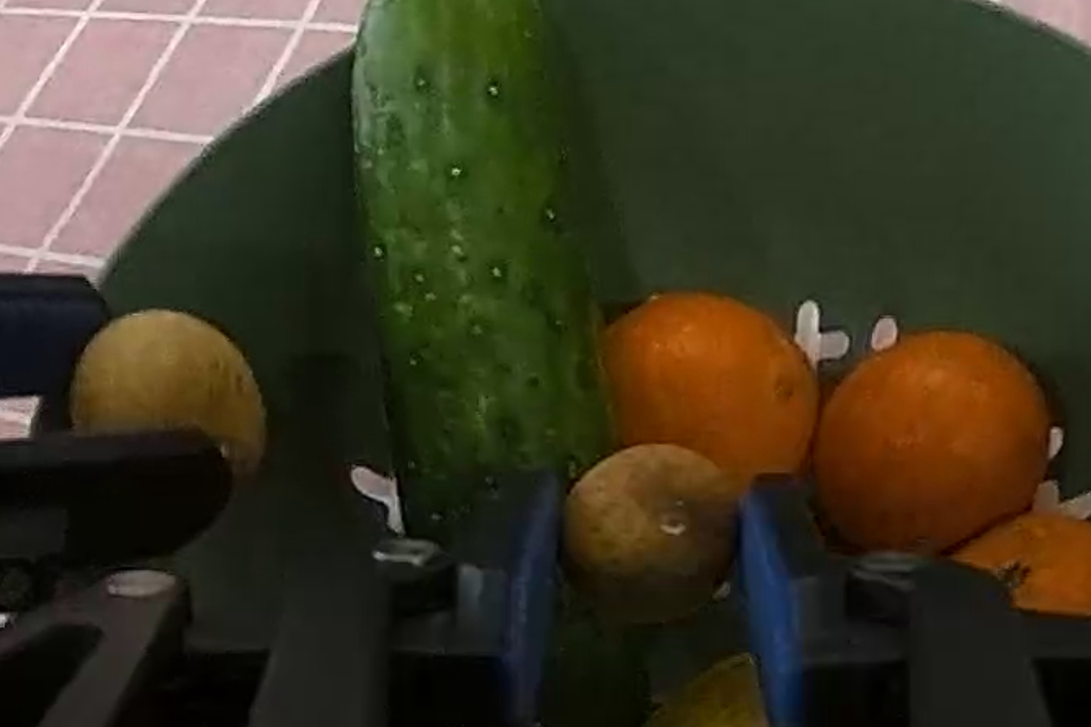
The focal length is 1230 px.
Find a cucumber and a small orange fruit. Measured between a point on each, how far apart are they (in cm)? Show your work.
Cucumber: at (485, 294), depth ~ 17.9 cm
Small orange fruit: at (938, 435), depth ~ 19.8 cm
Offset across the image ~ 7.6 cm
Depth offset = 19.8 - 17.9 = 1.9 cm
Total distance = sqrt(offset across the image**2 + depth offset**2) = sqrt(7.6**2 + 1.9**2) = 7.8 cm
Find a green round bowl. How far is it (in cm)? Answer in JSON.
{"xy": [856, 139], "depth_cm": 22.6}
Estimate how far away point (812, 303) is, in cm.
25.0
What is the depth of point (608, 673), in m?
0.178
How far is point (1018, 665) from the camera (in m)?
0.085
